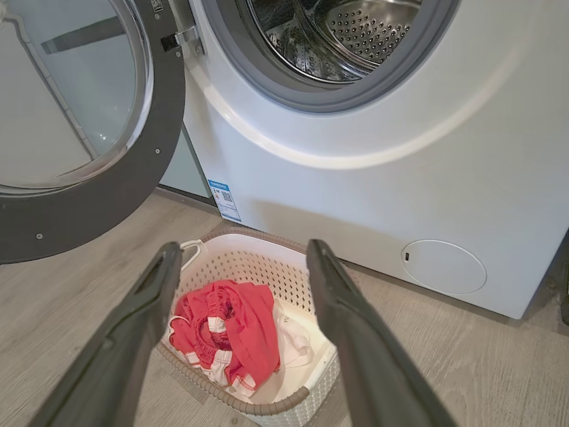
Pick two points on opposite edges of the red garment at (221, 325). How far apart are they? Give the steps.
True size ~ 14.4 cm
Opposite edges: (217, 281), (227, 384)
Size in pixels = sqrt((227 - 217)**2 + (384 - 281)**2) = 103 px
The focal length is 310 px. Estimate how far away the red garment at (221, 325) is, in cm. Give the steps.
Distance from the camera = focal length * true size / size in pixels = 310 * 14.4 / 103 = 43.3 cm
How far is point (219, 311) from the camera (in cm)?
44.9
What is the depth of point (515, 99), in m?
0.27
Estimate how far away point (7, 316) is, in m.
0.73
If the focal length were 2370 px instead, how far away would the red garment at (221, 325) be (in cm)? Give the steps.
Distance from the camera = focal length * true size / size in pixels = 2370 * 14.4 / 103 = 331.3 cm
